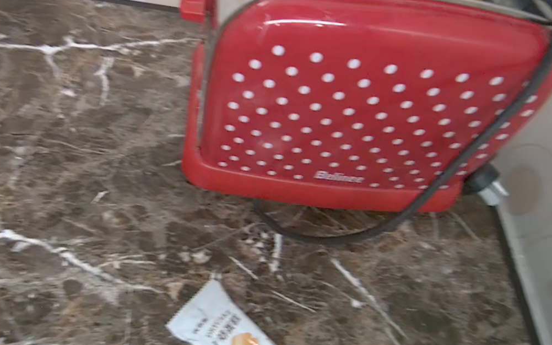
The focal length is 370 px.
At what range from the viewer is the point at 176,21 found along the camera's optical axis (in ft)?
1.561

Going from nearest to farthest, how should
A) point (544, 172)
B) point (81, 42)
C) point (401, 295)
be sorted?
1. point (401, 295)
2. point (81, 42)
3. point (544, 172)

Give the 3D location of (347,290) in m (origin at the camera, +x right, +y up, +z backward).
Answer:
(0.063, -0.101, -0.342)

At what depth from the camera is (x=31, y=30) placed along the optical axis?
0.409 metres

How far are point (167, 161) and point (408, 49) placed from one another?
9.04 inches

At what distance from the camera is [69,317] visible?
0.870 ft

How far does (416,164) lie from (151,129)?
0.254m

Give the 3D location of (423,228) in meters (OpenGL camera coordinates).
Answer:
(0.146, -0.055, -0.399)

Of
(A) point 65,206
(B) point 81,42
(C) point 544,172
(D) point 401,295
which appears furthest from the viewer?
(C) point 544,172

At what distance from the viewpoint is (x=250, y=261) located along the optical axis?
0.332 m

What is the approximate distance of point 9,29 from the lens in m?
0.403

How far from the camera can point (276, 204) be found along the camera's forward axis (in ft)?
1.217

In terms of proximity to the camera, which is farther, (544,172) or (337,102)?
(544,172)

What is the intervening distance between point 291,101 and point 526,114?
0.168 meters

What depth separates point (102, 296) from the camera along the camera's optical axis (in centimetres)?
28.0

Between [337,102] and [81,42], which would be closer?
[337,102]

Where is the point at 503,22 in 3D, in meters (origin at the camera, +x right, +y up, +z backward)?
(0.132, 0.081, -0.252)

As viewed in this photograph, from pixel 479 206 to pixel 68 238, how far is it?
0.418 meters

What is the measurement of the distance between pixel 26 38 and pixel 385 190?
0.422 m

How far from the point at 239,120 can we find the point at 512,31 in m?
0.174

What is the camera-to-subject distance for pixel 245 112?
27.5 cm

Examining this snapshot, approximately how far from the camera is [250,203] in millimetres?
363

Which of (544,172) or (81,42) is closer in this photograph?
(81,42)
